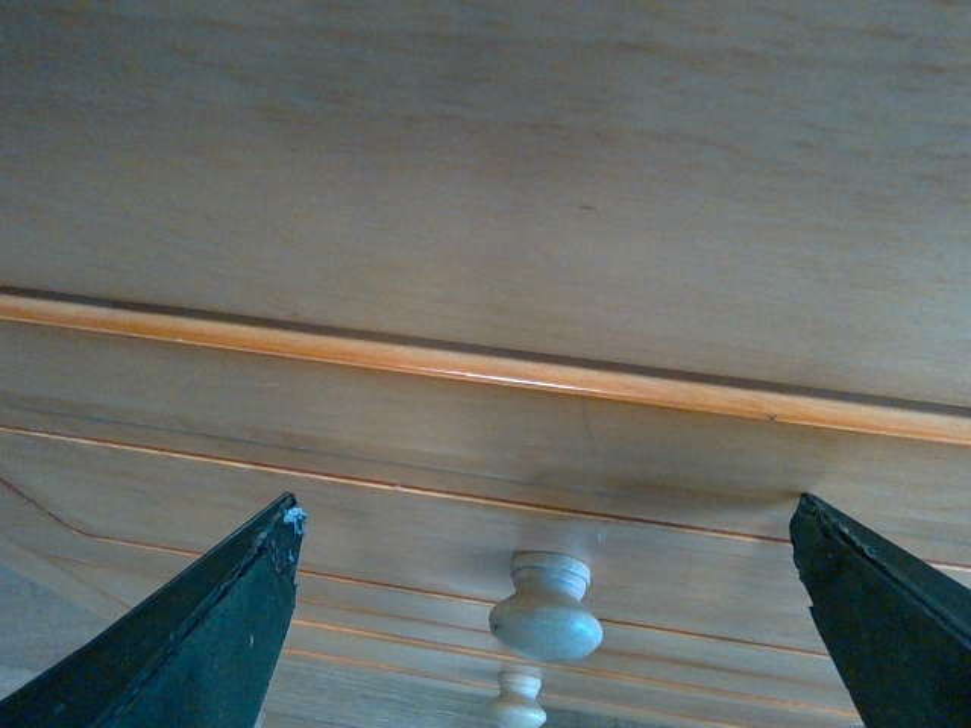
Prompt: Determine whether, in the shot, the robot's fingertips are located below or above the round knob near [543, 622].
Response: above

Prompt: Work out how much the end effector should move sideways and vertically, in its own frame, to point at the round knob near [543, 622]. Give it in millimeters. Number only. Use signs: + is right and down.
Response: (4, 37)

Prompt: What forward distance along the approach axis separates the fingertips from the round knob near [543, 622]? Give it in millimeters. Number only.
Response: 5

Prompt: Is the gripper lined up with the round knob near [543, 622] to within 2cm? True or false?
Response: false

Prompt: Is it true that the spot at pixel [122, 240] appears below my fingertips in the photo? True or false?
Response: false

